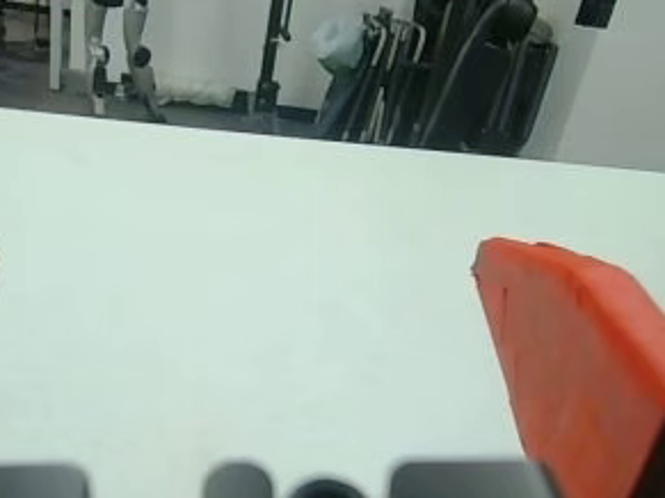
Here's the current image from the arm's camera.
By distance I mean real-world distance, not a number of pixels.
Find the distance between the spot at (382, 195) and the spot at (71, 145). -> 24.3 centimeters
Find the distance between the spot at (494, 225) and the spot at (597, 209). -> 14.1 centimeters
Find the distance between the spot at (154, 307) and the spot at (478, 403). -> 15.6 centimeters
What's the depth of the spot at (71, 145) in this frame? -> 51.8 centimeters
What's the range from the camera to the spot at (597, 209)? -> 62.7 centimeters
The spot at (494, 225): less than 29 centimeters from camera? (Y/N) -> N
